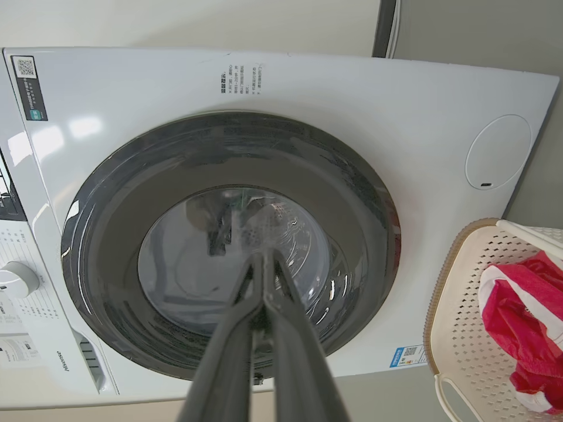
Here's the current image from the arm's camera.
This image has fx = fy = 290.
(1) Depth estimate for point (192,258), please. (Unit: cm) Round it.
Solution: approximately 47 centimetres
(2) Which has the lower depth value, point (202,259) or point (91,279)?
Solution: point (91,279)
(3) Find the distance between point (336,276) and the camera. (Unit: cm) Round it.
Solution: approximately 48 centimetres
(4) Judging from the image, how far is point (336,276) from point (450,118) (cm)? Round it.
Solution: approximately 29 centimetres
(5) As seen in the photo, which lies farther from the camera: the basket at (457,328) or point (497,238)?
Solution: the basket at (457,328)
(6) Can you tell how far point (29,262) is from the camera (cm)? Round it.
Solution: approximately 42 centimetres
(7) Range to point (450,118) (cm)? Round it.
Solution: approximately 44 centimetres
(8) Please estimate how far point (192,258) lies from the basket at (457,328). (Unit: cm) Round it.
Solution: approximately 49 centimetres
